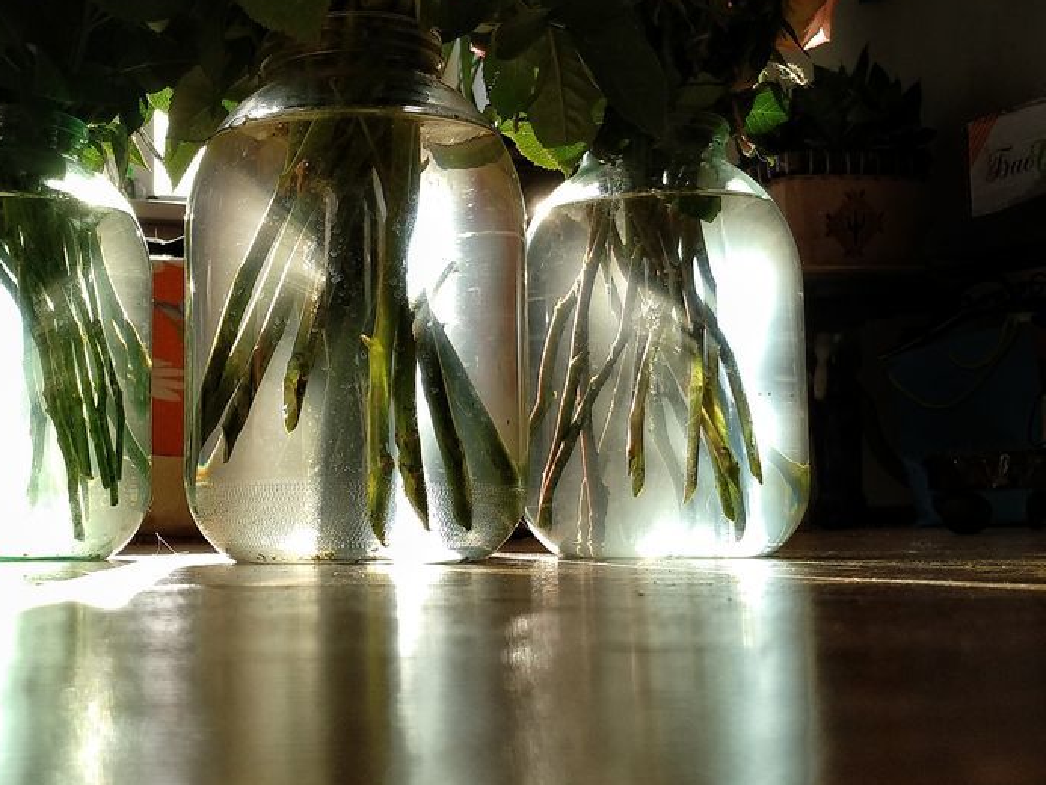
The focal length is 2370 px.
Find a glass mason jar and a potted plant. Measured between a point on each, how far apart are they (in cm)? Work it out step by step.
Glass mason jar: at (353, 313), depth ≈ 99.2 cm
Potted plant: at (847, 165), depth ≈ 267.7 cm
Gap across the image ≈ 62.1 cm
Depth gap = 267.7 − 99.2 = 168.5 cm
Distance = √(gap across the image² + depth gap²) = √(62.1² + 168.5²) = 179.6 cm
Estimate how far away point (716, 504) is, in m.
1.116
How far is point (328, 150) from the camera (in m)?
0.999
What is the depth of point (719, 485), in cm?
111.6
